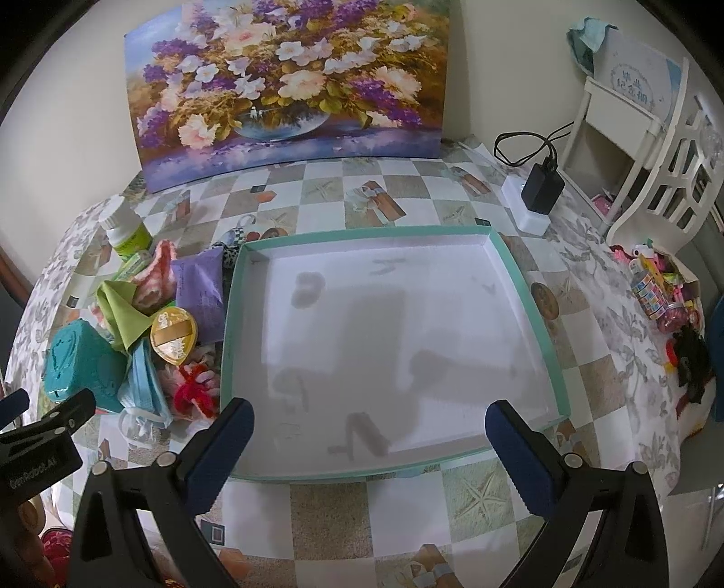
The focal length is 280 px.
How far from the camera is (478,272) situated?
11.81 inches

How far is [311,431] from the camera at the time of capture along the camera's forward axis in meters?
0.212

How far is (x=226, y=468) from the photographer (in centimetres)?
7.7

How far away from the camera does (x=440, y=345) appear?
0.254 meters

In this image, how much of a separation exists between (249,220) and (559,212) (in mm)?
523

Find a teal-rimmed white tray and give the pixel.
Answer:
(530, 290)

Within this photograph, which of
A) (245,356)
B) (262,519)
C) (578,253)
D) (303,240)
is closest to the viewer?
(262,519)

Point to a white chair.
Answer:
(652, 149)

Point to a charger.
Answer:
(541, 188)

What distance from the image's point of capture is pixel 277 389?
0.749 feet

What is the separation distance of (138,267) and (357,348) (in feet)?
0.981

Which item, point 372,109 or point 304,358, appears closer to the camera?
point 304,358

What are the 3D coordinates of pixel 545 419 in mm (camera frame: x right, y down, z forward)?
(170, 97, 214)

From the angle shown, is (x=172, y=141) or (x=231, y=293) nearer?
(x=231, y=293)

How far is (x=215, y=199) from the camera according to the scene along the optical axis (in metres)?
0.376

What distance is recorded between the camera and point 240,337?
9.76 inches

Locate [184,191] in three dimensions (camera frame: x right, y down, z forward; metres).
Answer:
(-0.345, -0.242, 0.402)

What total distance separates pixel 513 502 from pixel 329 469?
0.537ft

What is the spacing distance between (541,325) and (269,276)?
29.0cm

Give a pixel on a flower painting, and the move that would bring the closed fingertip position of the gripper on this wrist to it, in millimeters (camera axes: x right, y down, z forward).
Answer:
(290, 86), offset (-127, -419, 197)

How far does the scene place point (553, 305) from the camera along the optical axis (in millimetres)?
287
